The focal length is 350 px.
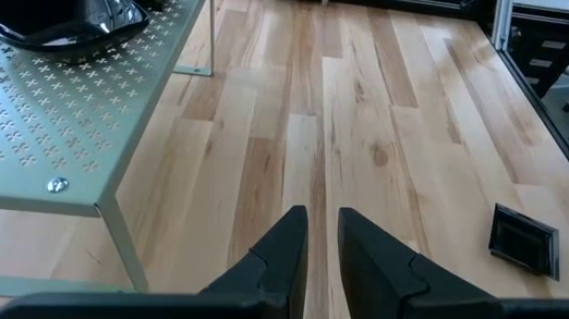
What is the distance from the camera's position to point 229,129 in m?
0.415

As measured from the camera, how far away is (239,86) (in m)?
0.473

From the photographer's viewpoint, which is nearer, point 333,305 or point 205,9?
point 333,305

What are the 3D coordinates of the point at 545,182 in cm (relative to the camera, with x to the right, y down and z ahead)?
(31.0, 2.7, 40.5)

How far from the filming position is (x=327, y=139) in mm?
420

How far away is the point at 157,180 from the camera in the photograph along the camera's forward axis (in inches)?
13.98

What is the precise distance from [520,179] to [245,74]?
37.1cm

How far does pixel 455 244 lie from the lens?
336 mm

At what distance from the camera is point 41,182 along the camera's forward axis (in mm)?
179

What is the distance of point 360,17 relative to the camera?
2.150 ft

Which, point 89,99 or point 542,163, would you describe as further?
point 542,163

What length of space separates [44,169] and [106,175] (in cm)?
3.1

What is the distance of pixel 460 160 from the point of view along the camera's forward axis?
0.417 m

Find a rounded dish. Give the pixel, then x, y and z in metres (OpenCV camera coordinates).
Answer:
(55,19), at (-0.159, -0.097, 0.249)

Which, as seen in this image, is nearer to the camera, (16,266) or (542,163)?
(16,266)

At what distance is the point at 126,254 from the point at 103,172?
64mm

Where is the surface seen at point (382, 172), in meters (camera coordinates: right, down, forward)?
(0.109, 0.015, 0.392)

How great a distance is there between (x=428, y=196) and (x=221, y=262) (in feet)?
0.744
